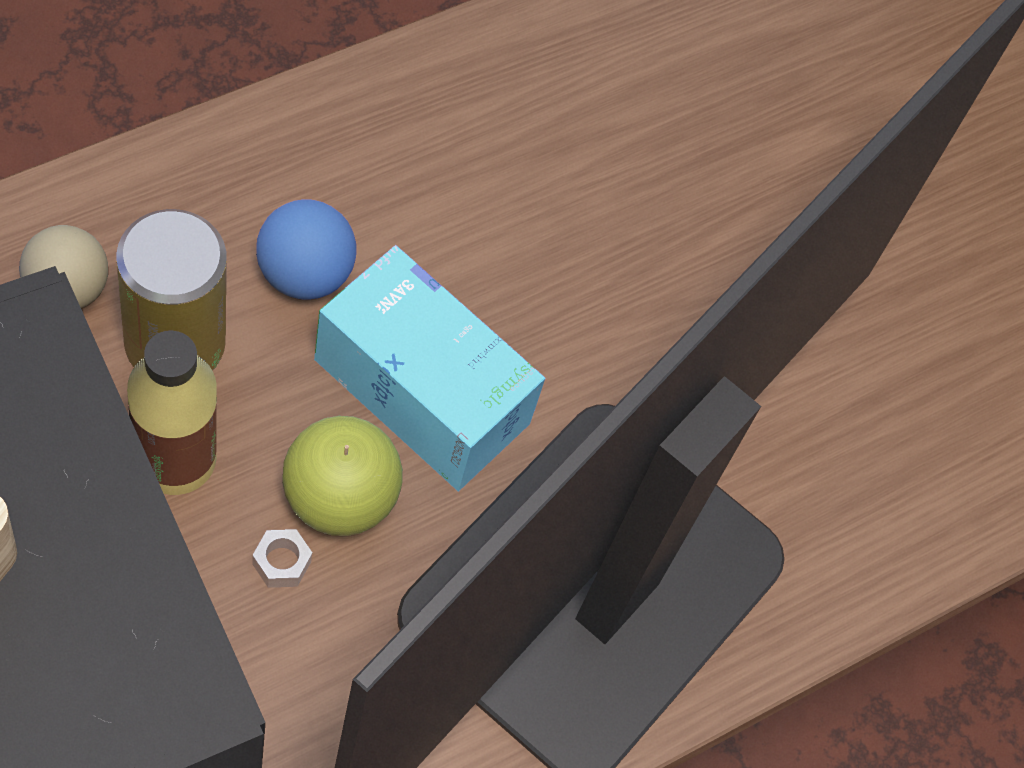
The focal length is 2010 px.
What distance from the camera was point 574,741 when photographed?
4.044ft

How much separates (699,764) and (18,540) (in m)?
0.952

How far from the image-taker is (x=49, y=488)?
110.3 cm

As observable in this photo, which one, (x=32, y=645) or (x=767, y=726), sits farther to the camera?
(x=767, y=726)

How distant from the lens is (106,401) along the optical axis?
1130 millimetres

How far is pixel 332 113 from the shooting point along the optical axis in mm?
1419

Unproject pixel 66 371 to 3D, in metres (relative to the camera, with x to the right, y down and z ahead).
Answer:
(-0.252, -0.007, 1.134)

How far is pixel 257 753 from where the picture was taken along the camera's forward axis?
42.85 inches

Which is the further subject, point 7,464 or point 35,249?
point 35,249

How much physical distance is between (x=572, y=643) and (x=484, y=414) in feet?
0.506

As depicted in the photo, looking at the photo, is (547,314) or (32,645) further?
(547,314)

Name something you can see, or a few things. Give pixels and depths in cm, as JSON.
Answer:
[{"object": "monitor", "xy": [644, 498], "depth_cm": 108.1}, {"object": "bottle", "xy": [175, 412], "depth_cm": 117.9}]

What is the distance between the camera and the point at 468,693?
3.594ft

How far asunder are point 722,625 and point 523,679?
0.442ft

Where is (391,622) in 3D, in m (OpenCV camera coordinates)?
(-0.076, 0.150, 1.261)

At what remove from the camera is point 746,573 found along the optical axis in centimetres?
129.7

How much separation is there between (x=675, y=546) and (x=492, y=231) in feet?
1.004

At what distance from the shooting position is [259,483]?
4.231 ft
